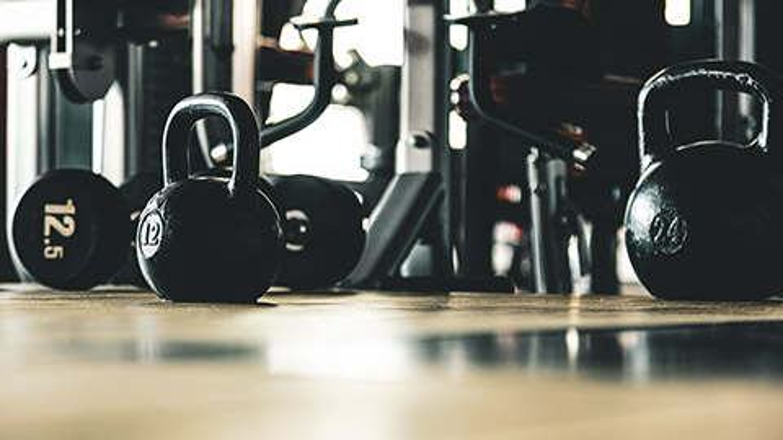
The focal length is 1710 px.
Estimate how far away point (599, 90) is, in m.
3.052
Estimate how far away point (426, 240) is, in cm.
304.6
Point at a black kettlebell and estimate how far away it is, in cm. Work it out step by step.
Position in the image: (211, 215)
Edges: (209, 300), (212, 93)
Span in pixels = sqrt((212 - 209)**2 + (300 - 93)**2) = 207 px
Actual span ~ 24.1 cm
Depth = focal length * actual span / span in pixels = 1710 * 24.1 / 207 = 199.1 cm
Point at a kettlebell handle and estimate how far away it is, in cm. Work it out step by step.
Position in the image: (238, 136)
Edges: (168, 116), (258, 163)
Span in pixels = sqrt((258 - 168)**2 + (163 - 116)**2) = 102 px
Actual span ~ 11.9 cm
Depth = focal length * actual span / span in pixels = 1710 * 11.9 / 102 = 199.5 cm
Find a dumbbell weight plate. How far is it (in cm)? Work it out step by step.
Position in the image: (70, 230)
Edges: (61, 287), (80, 170)
Span in pixels = sqrt((80 - 61)**2 + (287 - 170)**2) = 119 px
Actual span ~ 17.4 cm
Depth = focal length * actual span / span in pixels = 1710 * 17.4 / 119 = 250.0 cm
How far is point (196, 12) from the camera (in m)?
3.052
